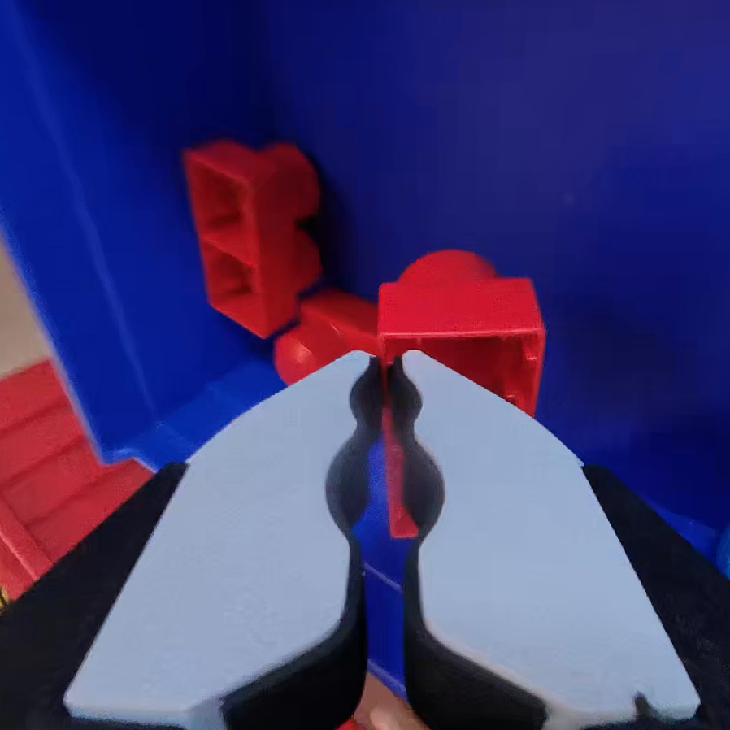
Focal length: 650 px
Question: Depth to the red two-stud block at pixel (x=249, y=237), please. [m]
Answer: Roughly 0.230 m.

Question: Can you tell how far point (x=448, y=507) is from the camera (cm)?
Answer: Roughly 8.7 cm.

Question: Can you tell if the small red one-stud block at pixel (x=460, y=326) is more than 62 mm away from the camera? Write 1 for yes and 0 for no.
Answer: 1

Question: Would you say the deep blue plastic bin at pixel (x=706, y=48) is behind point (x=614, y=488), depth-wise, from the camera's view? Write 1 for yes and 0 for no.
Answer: 1

